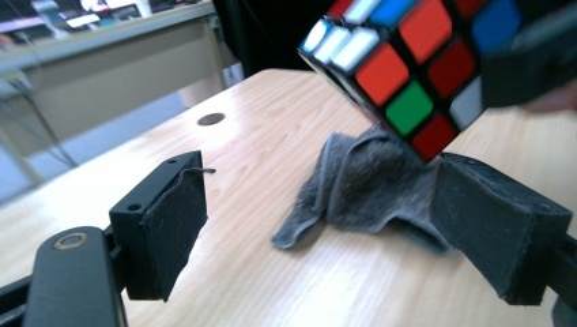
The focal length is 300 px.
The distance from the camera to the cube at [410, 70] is 9.6 centimeters.
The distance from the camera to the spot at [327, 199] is 26.3 centimeters.
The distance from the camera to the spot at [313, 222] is 26.1 centimeters.
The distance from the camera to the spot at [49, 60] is 120.3 centimeters.
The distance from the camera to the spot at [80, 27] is 139.1 centimeters.
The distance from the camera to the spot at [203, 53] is 177.8 centimeters.
